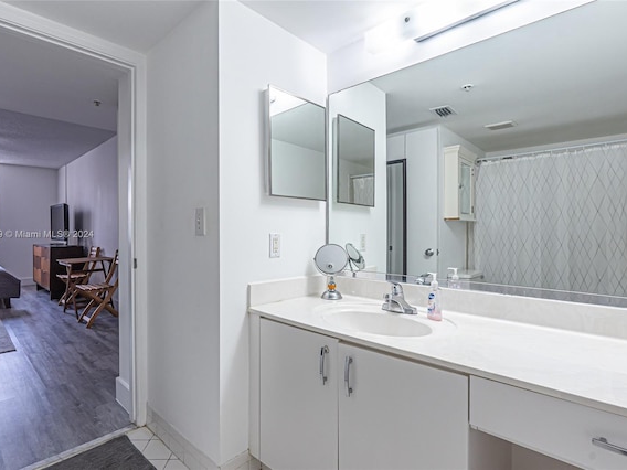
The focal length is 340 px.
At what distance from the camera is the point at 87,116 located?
3200 mm

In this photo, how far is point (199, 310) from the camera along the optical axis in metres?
1.61

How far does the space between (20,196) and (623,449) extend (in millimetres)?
8881

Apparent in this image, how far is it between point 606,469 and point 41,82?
3401mm

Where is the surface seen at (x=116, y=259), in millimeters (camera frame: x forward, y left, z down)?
(4089, 2394, 301)

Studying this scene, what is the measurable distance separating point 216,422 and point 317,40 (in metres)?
2.00

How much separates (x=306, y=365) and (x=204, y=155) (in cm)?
104

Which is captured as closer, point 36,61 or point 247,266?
point 247,266

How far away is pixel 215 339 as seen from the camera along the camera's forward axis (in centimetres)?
152

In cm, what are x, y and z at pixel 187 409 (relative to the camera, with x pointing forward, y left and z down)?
(169, 63, 87)

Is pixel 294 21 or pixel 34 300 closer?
pixel 294 21

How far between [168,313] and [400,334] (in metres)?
1.21

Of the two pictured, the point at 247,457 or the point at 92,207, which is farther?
the point at 92,207

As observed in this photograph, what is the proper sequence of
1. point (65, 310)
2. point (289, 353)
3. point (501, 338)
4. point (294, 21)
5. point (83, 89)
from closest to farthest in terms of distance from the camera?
point (501, 338), point (289, 353), point (294, 21), point (83, 89), point (65, 310)

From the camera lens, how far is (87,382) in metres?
2.53

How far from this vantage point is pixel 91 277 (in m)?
5.15

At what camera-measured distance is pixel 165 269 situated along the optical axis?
6.08ft

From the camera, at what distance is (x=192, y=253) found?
5.40ft

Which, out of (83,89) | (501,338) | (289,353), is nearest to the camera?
(501,338)

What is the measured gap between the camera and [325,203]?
6.69 ft

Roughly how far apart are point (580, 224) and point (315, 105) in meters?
1.37

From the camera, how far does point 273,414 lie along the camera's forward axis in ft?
4.91

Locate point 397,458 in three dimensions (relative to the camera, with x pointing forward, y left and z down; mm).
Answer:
(1082, -265, 704)
